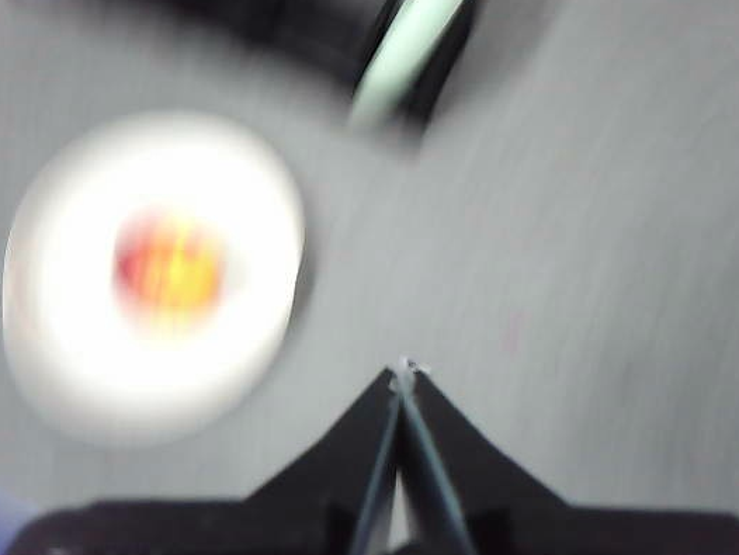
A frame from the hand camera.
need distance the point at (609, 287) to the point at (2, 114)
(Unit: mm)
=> approx 501 mm
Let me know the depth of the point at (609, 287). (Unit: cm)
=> Maybe 49 cm.
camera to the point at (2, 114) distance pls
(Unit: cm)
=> I'd say 52 cm.
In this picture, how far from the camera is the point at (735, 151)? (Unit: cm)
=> It's about 54 cm away.
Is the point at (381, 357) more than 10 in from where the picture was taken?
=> Yes.
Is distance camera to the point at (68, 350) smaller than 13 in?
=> No.
